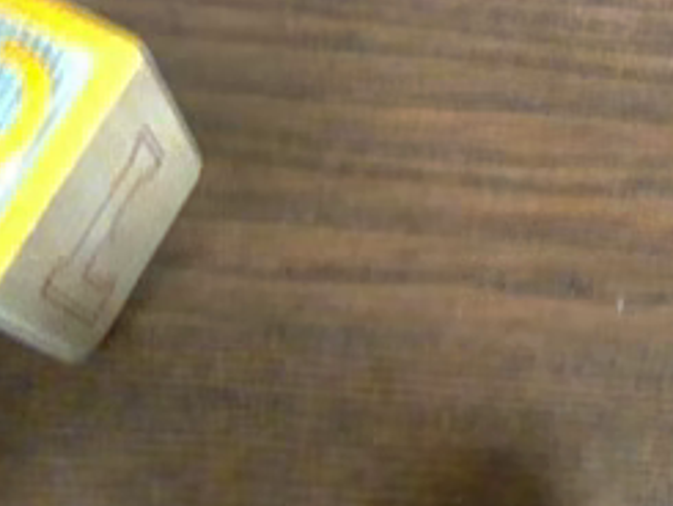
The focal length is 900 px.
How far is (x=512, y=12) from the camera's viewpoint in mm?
126

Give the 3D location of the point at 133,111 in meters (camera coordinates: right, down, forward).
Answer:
(-0.020, -0.014, 0.097)

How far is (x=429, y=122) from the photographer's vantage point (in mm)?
122

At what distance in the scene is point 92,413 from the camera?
0.370 ft

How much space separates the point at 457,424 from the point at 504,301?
1.7cm

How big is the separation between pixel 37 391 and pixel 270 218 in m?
0.036

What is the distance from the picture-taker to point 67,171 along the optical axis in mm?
90

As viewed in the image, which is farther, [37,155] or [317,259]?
[317,259]

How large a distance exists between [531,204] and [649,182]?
0.054 ft

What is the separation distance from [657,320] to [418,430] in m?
0.034

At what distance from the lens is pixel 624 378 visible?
10.9cm

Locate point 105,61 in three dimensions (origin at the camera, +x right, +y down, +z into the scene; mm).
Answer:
(-22, -19, 93)

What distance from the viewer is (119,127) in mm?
95

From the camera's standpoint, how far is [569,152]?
4.69 inches

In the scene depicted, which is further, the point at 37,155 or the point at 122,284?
the point at 122,284

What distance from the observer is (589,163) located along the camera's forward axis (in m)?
0.119

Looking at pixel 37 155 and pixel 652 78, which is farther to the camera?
pixel 652 78

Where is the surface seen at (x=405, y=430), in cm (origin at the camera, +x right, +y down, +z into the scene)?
(0.9, 2.2, 11.0)

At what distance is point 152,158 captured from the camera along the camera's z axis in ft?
0.347
